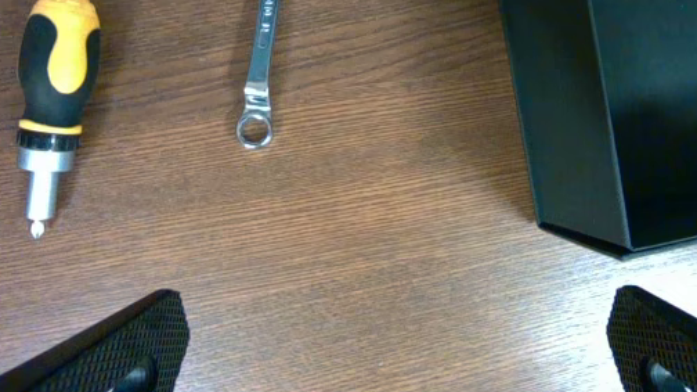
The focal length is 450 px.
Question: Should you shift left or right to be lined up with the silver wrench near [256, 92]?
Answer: Left

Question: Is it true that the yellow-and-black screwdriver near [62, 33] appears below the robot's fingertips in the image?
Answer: No

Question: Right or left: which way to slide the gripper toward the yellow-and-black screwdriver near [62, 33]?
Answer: Left

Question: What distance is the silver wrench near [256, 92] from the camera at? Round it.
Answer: 23 cm

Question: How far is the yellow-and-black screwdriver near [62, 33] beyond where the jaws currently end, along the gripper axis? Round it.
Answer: 13 cm

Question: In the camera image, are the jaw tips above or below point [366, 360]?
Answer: Above

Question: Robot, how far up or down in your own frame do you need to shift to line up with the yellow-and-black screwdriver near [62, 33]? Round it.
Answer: 3 cm up

